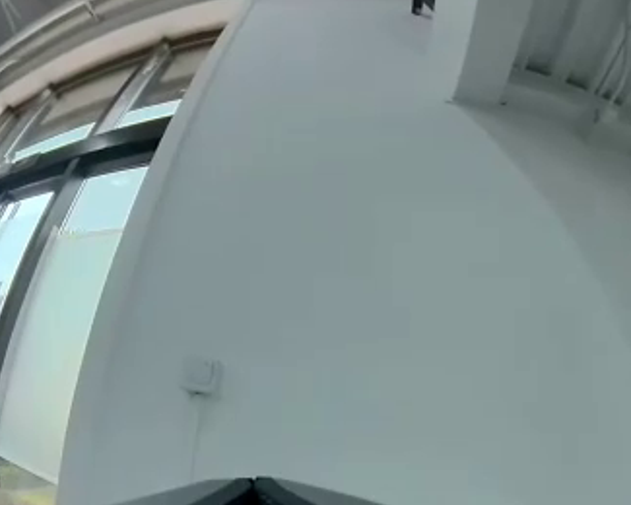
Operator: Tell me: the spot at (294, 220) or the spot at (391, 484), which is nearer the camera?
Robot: spot at (391, 484)
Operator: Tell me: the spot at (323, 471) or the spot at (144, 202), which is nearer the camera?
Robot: spot at (323, 471)
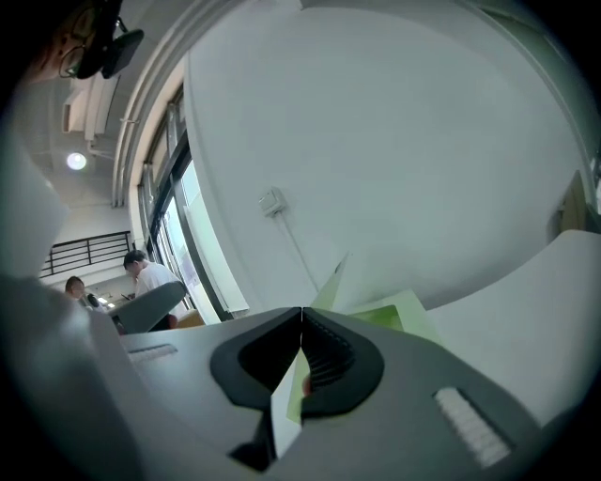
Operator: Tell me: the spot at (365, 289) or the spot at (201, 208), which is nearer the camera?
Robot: spot at (365, 289)
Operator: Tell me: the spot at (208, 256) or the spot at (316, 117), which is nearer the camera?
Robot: spot at (316, 117)
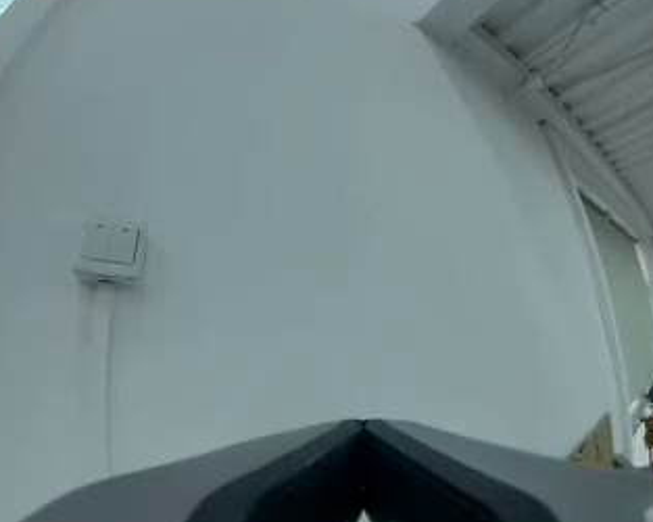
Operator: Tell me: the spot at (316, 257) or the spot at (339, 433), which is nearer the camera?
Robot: spot at (339, 433)
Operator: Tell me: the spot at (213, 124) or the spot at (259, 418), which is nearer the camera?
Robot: spot at (259, 418)
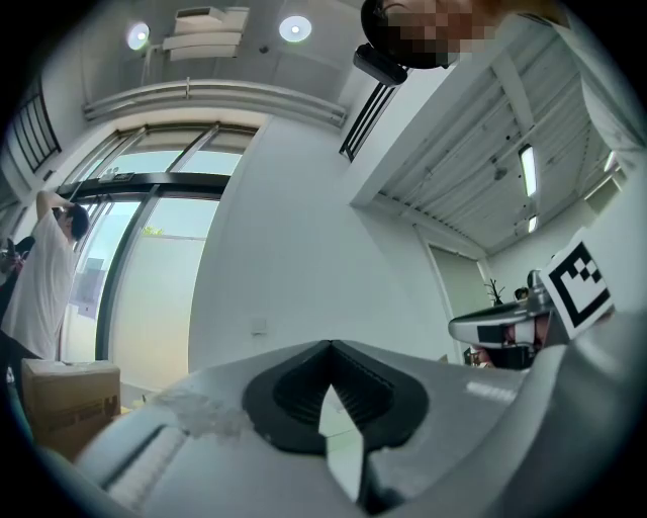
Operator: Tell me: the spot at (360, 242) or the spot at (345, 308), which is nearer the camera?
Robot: spot at (345, 308)
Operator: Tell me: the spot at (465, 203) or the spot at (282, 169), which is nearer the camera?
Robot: spot at (282, 169)
